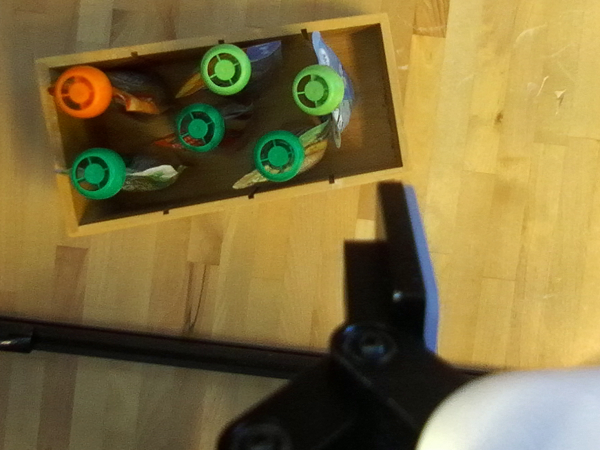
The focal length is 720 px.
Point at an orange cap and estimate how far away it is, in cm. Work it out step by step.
Location: (83, 91)
Edges: (52, 91), (111, 91)
Apparent size = 111 - 52 = 59 px
Real size ≈ 3.6 cm
Depth = focal length * real size / apparent size = 720 * 3.6 / 59 = 43.9 cm
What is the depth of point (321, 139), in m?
0.516
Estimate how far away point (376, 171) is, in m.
0.558
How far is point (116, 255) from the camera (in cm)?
62.5
